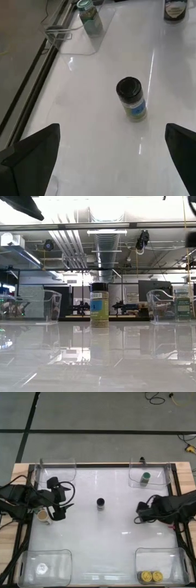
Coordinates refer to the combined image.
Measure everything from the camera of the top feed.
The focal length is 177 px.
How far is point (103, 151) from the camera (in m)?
0.375
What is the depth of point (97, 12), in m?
0.526
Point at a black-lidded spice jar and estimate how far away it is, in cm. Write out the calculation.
Location: (131, 98)
Edges: (121, 102), (143, 95)
Apparent size = √((143 − 121)² + (102 − 95)²) = 23 px
Actual size ≈ 4.0 cm
Distance from the camera = focal length × actual size / apparent size = 177 × 4.0 / 23 = 30.8 cm
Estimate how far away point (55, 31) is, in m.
0.570
